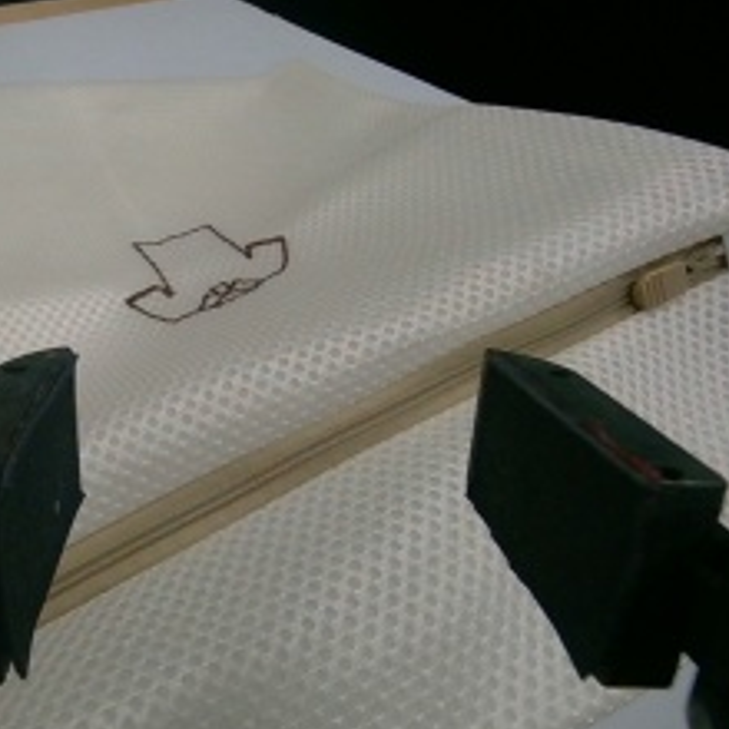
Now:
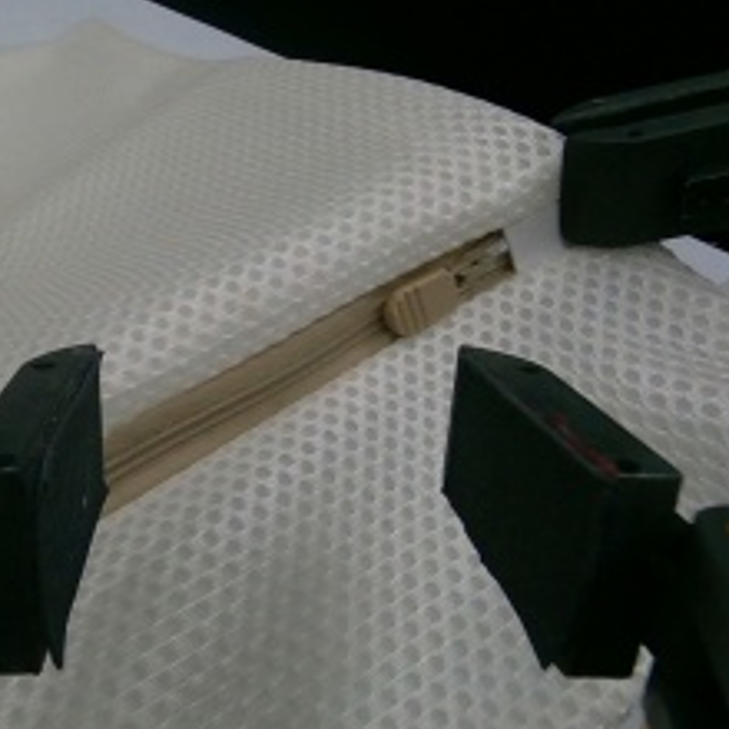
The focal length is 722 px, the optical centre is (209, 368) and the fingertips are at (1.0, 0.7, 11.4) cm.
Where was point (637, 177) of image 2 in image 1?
out of view
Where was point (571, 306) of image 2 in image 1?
out of view
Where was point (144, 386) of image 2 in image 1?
[447, 334]
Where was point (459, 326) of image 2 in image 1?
[688, 305]
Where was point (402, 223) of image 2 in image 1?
[639, 231]
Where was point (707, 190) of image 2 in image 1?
out of view
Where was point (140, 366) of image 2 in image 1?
[446, 320]
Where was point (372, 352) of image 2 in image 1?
[623, 318]
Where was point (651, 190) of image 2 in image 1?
out of view
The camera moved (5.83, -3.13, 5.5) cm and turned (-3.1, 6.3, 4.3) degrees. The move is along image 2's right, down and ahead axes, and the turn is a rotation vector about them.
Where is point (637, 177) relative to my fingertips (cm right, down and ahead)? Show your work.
Same point in image 1: out of view, so can't triangulate
Depth ~ 14.0 cm
Right of the camera = (x - centre x) * depth / focal length = (637 - 209) * 14.0 / 722 = 8.3 cm
Down from the camera = (y - centre y) * depth / focal length = (177 - 368) * 14.0 / 722 = -3.7 cm
From the fingertips = (right, down, depth) - fingertips = (8.3, -3.7, 14.0) - (1.0, 0.7, 11.4) = (7.3, -4.4, 2.6) cm
Would the fingertips close on that exact spot? no
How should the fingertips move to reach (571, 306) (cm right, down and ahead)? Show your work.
Same point in image 1: out of view, so can't triangulate
Depth ~ 14.8 cm
Right of the camera = (x - centre x) * depth / focal length = (571 - 209) * 14.8 / 722 = 7.4 cm
Down from the camera = (y - centre y) * depth / focal length = (306 - 368) * 14.8 / 722 = -1.3 cm
From the fingertips = (right, down, depth) - fingertips = (7.4, -1.3, 14.8) - (1.0, 0.7, 11.4) = (6.4, -2.0, 3.4) cm
Would the fingertips close on that exact spot? no
